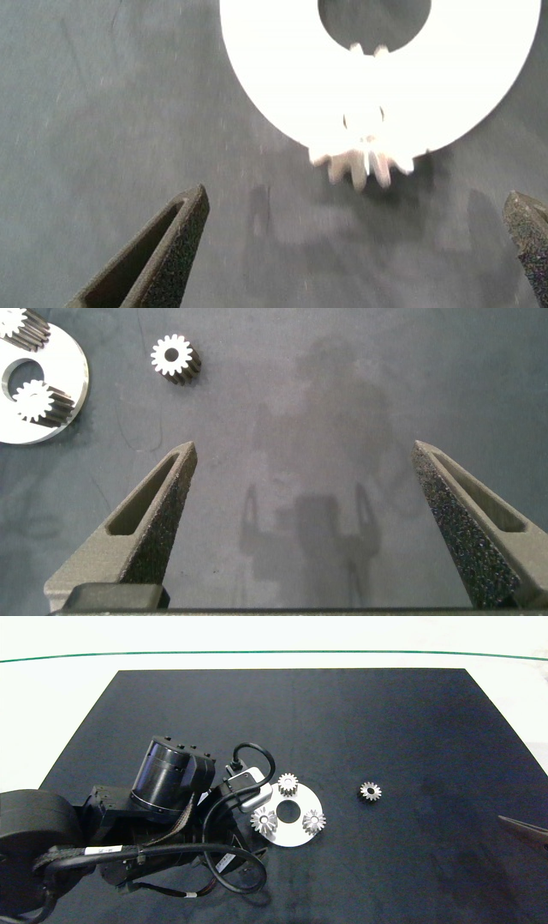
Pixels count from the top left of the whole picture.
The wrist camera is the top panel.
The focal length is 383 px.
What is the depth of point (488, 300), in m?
0.19
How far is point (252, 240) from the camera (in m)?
0.19
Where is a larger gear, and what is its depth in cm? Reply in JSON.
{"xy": [362, 159], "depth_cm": 14.6}
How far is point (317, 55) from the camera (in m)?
0.17
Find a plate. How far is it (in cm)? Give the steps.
Pixel: (277, 71)
Opposite edges: (241, 85), (512, 85)
Size in pixels = 512 - 241 = 271 px
True size: about 12.1 cm
Depth = focal length * true size / size in pixels = 383 * 12.1 / 271 = 17.1 cm
